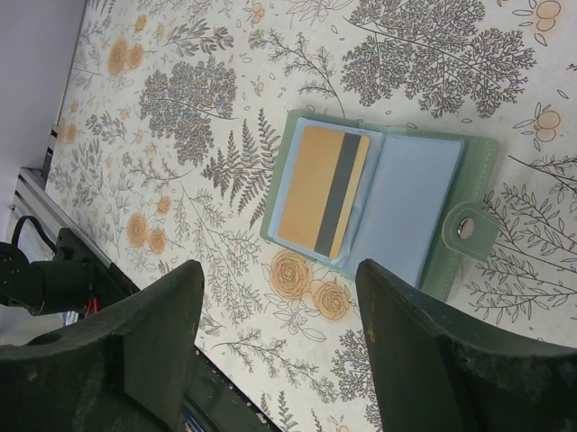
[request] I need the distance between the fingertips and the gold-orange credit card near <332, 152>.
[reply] Approx. 14.2 cm
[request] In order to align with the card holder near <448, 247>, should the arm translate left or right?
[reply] Right
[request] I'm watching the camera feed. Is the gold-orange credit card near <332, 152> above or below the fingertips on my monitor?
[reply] Above
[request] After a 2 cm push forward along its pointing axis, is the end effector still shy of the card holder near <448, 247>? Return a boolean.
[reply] True
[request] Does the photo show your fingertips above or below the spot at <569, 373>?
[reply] Above
